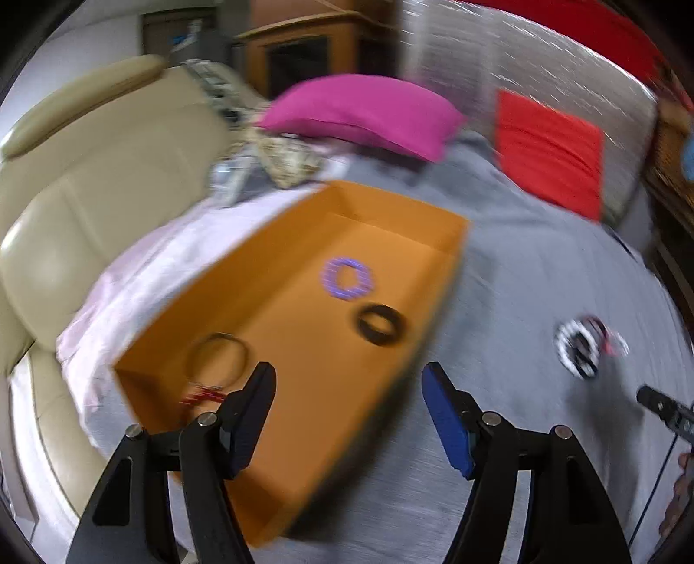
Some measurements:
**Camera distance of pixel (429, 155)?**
around 354 mm

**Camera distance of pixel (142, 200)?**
around 373 mm

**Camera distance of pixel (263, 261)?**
around 300 mm

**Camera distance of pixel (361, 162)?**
around 494 mm

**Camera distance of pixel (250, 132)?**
around 499 mm

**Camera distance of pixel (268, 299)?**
around 281 mm

